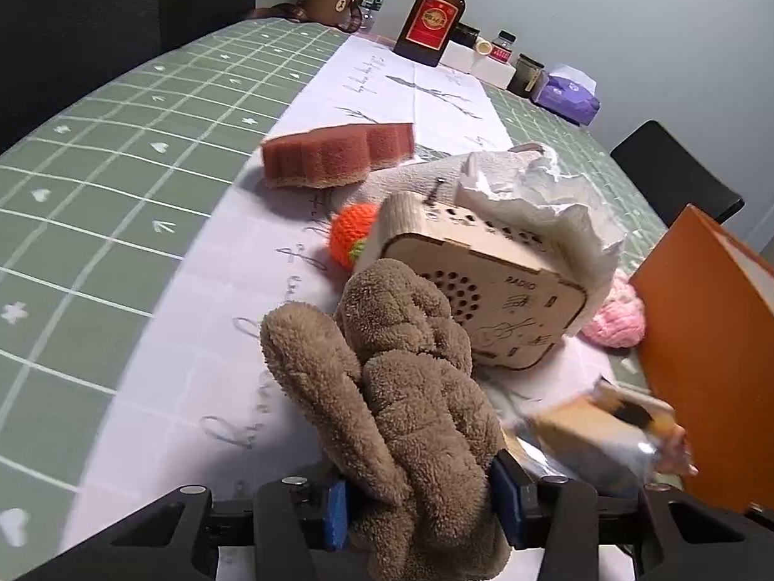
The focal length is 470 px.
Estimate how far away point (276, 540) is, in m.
0.08
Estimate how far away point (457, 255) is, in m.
0.21
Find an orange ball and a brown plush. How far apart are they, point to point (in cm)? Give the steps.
Orange ball: pixel (349, 230), depth ≈ 25.8 cm
Brown plush: pixel (387, 390), depth ≈ 13.9 cm
Offset in the image plane ≈ 8.7 cm
Depth offset = 25.8 - 13.9 = 11.9 cm
Total distance = √(offset in the image plane² + depth offset²) = √(8.7² + 11.9²) = 14.7 cm
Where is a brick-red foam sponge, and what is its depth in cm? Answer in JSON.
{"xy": [328, 156], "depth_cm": 27.7}
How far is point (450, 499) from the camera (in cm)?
12.4
